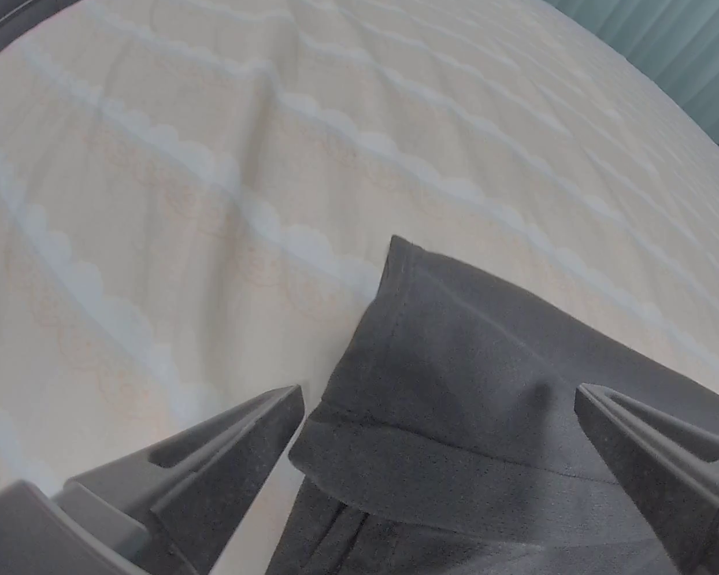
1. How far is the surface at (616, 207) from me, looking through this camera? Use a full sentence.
The surface at (616, 207) lies at roughly 18.7 cm from the camera.
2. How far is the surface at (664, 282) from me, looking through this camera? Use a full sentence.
The surface at (664, 282) lies at roughly 16.7 cm from the camera.
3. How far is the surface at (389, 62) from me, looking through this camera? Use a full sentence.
The surface at (389, 62) lies at roughly 20.0 cm from the camera.
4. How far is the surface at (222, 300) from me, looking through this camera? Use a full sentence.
The surface at (222, 300) lies at roughly 12.0 cm from the camera.
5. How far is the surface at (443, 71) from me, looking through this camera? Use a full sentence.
The surface at (443, 71) lies at roughly 20.8 cm from the camera.
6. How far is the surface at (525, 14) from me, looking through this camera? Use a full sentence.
The surface at (525, 14) lies at roughly 38.4 cm from the camera.
